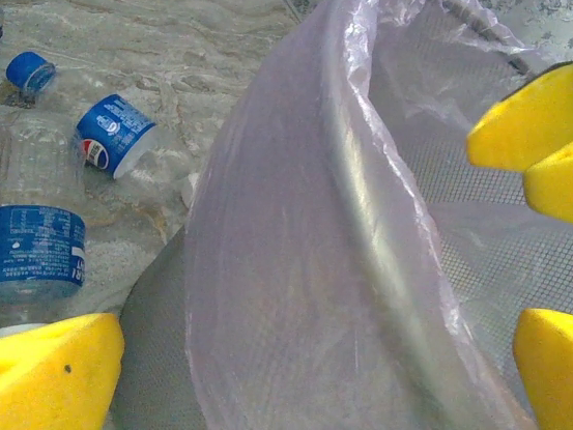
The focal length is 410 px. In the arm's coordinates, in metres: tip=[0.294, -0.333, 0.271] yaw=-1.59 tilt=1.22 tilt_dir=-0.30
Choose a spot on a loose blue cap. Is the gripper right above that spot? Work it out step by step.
Loose blue cap: at (28, 70)
Spot straight below the gripper: below the image
Offset right in the image ≈ -0.120 m
Offset up in the image ≈ 0.229 m
Image right, in the arm's axes = (cos(yaw), sin(yaw)) = (cos(-1.59), sin(-1.59)) = (-0.019, -1.000)
Image up, in the arm's axes = (-sin(yaw), cos(yaw)) = (1.000, -0.019)
Move = offset right * image right + offset up * image up = -0.120 * (-0.019, -1.000) + 0.229 * (1.000, -0.019) = (0.231, 0.116) m
Target = tip + move = (0.294, -0.333) + (0.231, 0.116) = (0.525, -0.217) m
Length of the move = sqrt(0.231^2 + 0.116^2) = 0.258 m
Lined up (within 0.02 m)? 0.258 >= 0.02, so no
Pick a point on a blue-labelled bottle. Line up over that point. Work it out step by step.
Blue-labelled bottle: at (30, 245)
Spot straight below the gripper: below the image
Offset right in the image ≈ -0.066 m
Offset up in the image ≈ 0.085 m
Image right, in the arm's axes = (cos(yaw), sin(yaw)) = (cos(-1.59), sin(-1.59)) = (-0.019, -1.000)
Image up, in the arm's axes = (-sin(yaw), cos(yaw)) = (1.000, -0.019)
Move = offset right * image right + offset up * image up = -0.066 * (-0.019, -1.000) + 0.085 * (1.000, -0.019) = (0.086, 0.064) m
Target = tip + move = (0.294, -0.333) + (0.086, 0.064) = (0.380, -0.269) m
Length of the move = sqrt(0.086^2 + 0.064^2) = 0.107 m
Lined up already (within 0.02 m)? 0.107 >= 0.02, so no
